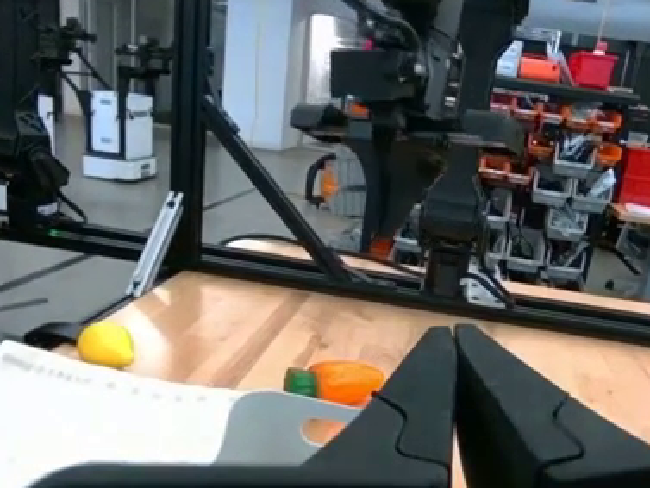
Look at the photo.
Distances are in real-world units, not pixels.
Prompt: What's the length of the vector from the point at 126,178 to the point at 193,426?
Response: about 403 centimeters

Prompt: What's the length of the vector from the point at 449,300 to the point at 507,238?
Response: about 165 centimeters

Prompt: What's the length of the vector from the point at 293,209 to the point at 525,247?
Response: about 175 centimeters

